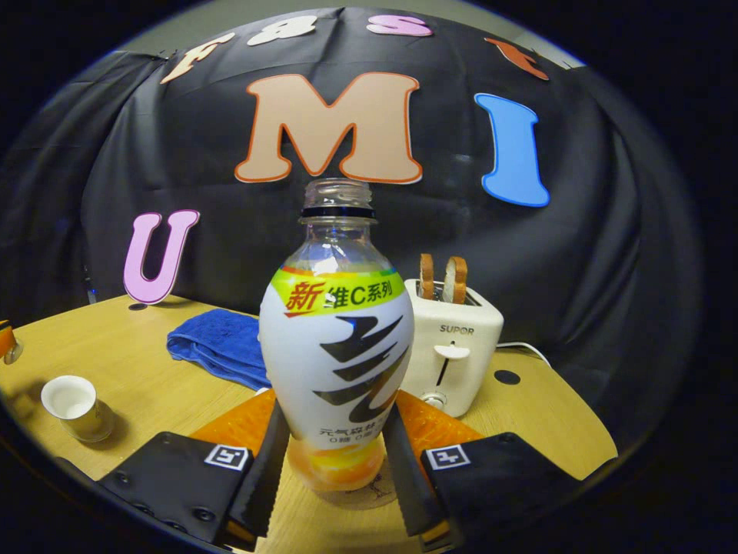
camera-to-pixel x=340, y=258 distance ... 8.6 cm.
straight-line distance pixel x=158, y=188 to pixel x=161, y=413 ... 79.8 cm.
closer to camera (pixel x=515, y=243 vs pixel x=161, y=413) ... Pixel x=161, y=413.
